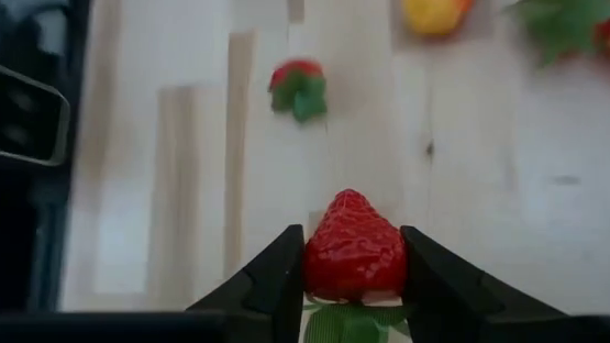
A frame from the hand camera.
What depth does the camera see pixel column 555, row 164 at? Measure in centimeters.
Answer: Roughly 14.1 centimeters
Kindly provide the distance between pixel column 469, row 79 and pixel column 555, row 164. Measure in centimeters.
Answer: Roughly 5.0 centimeters
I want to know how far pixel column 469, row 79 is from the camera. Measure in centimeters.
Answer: Roughly 15.7 centimeters
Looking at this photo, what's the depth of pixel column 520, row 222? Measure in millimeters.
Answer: Roughly 140 millimeters
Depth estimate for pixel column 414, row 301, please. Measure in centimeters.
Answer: Roughly 8.4 centimeters
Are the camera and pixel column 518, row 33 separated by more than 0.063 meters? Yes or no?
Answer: Yes
